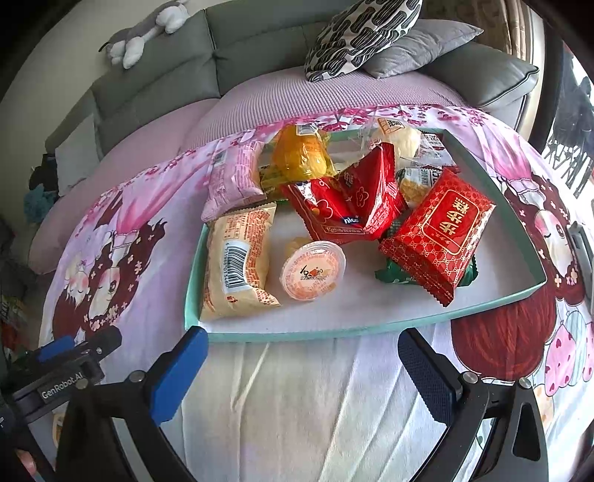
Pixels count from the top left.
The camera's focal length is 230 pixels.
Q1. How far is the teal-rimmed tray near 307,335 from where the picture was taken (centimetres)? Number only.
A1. 15.3

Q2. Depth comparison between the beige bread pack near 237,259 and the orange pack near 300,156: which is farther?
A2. orange pack

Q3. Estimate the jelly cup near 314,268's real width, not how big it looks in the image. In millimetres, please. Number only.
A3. 48

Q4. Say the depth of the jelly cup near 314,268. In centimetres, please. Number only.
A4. 15.2

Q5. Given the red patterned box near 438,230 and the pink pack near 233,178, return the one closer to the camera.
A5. red patterned box

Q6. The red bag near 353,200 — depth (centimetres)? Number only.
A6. 13.9

